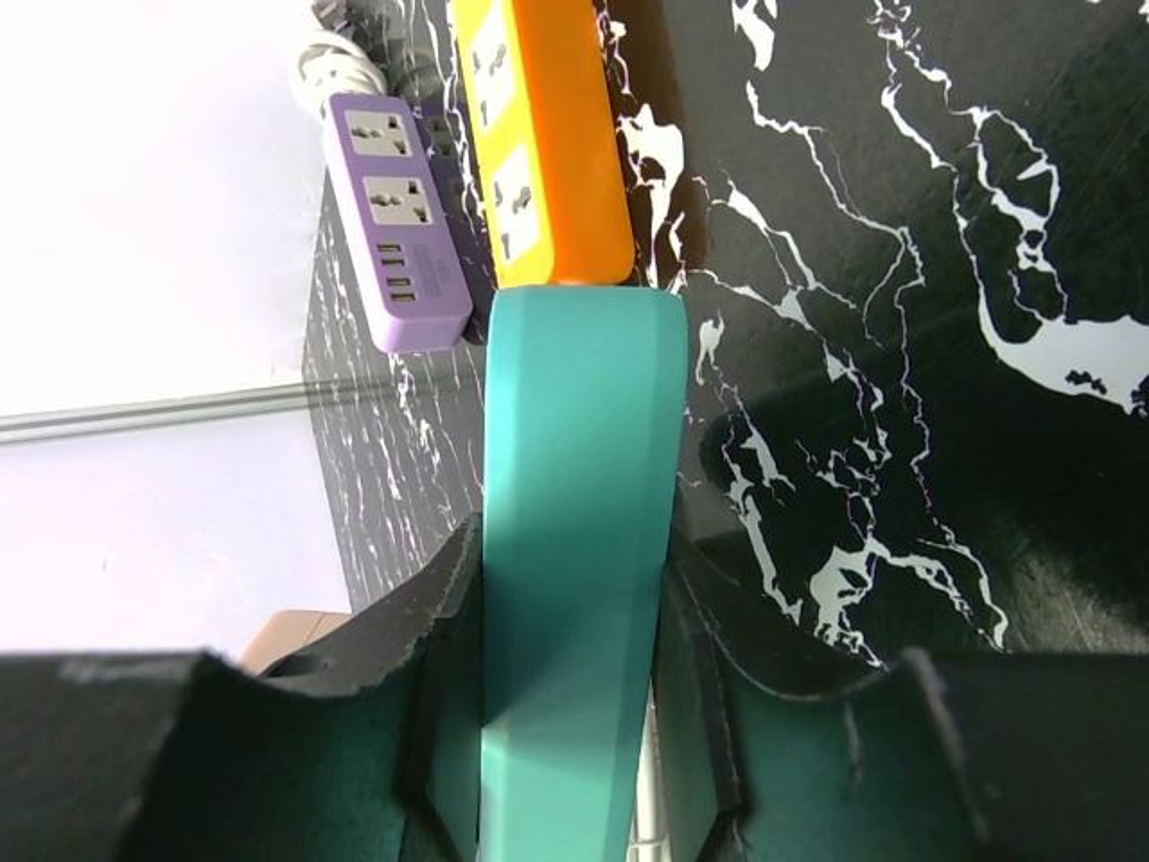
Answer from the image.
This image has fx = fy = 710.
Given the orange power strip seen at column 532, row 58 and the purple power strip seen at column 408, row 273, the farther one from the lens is the purple power strip.
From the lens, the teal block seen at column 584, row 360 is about 10 cm away.
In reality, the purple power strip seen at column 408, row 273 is 5 cm wide.
